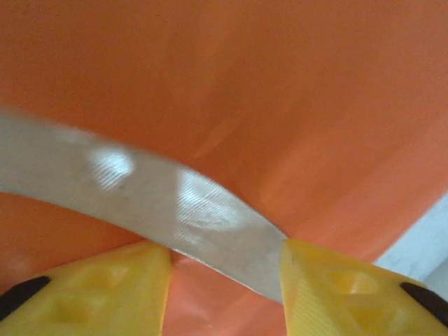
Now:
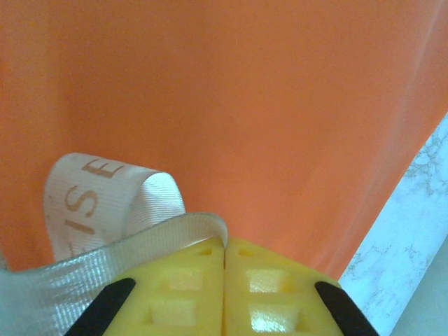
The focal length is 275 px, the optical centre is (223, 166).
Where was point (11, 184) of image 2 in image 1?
[56, 33]
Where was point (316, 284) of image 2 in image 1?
on the gripper
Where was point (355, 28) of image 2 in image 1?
out of view
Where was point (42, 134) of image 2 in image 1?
out of view
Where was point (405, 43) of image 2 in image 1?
out of view
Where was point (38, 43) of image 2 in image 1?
out of view
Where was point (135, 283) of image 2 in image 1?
on the gripper
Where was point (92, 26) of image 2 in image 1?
out of view
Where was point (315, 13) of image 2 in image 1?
out of view
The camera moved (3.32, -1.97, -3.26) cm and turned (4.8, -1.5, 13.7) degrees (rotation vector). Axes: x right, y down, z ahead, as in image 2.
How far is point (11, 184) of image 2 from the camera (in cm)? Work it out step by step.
In image 1: (56, 33)
Lens distortion: small
With the camera's turn undone = (56, 33) rotated by (-4.8, 1.5, -13.7) degrees = (48, 102)
Parallax in y = 102 - 184 = -82 px
Pixels from centre = 102 - 166 = -64 px
Depth = (focal length × move down - pixels from centre × move ahead) / parallax = (275 × (-1.97) - (-64) × (-3.26)) / (-82) = (-541.75 - 208.64) / (-82) = -750.39 / (-82) = 9.2 cm
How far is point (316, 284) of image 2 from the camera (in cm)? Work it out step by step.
In image 1: it moves with the camera, so can't triangulate
Estimated depth ≈ 6.2 cm
